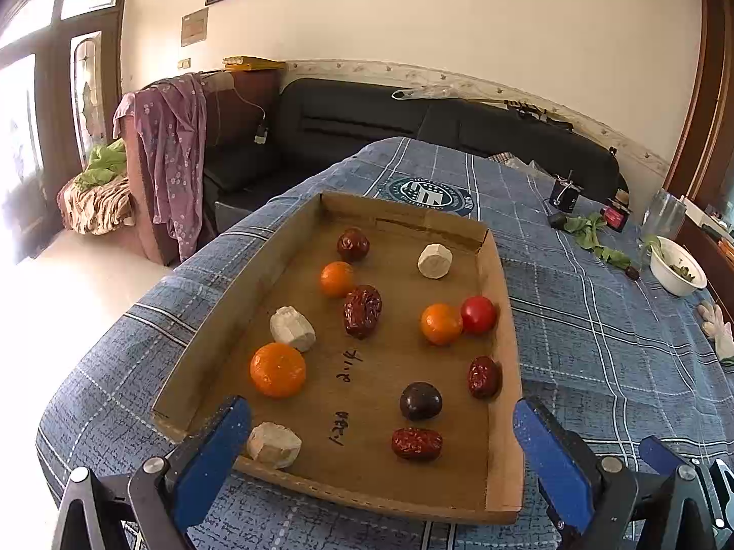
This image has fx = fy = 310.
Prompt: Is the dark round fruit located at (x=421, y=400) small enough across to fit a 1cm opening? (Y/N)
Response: N

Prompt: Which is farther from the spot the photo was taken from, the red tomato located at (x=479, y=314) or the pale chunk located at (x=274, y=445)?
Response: the red tomato

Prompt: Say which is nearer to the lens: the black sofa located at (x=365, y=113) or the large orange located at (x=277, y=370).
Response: the large orange

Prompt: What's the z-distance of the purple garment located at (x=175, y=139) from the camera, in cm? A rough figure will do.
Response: around 96cm

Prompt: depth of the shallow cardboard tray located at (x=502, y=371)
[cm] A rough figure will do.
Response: around 21cm

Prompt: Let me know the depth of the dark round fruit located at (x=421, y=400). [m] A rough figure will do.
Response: around 0.18m

